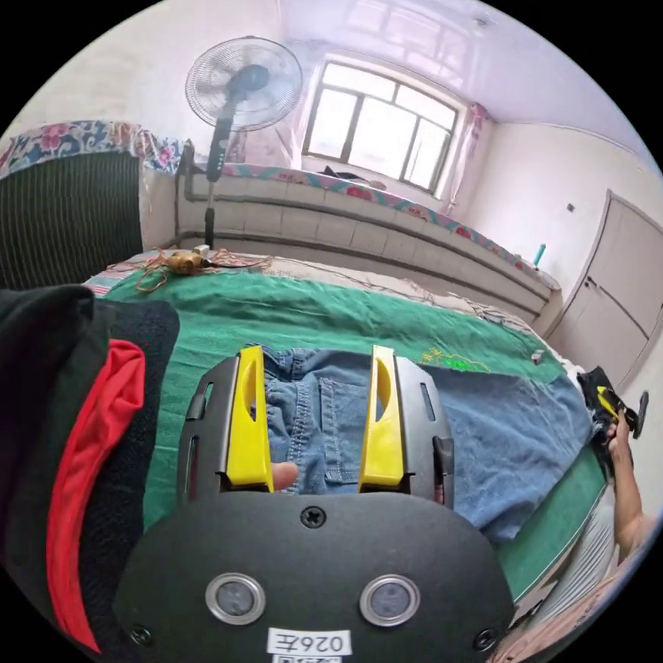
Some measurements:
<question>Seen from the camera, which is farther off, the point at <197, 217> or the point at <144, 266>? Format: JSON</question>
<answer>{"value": "point at <197, 217>"}</answer>
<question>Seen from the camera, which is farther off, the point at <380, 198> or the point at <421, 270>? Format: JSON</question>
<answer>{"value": "point at <421, 270>"}</answer>
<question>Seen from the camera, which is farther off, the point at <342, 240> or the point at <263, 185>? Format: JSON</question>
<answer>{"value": "point at <342, 240>"}</answer>
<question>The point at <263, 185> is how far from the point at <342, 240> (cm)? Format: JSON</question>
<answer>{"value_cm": 58.5}</answer>
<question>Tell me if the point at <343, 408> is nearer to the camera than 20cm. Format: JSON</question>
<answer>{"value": false}</answer>
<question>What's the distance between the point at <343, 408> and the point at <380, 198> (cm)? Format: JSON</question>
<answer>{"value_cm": 132.8}</answer>
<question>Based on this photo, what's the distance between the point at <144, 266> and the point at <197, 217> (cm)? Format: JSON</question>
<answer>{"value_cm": 87.8}</answer>
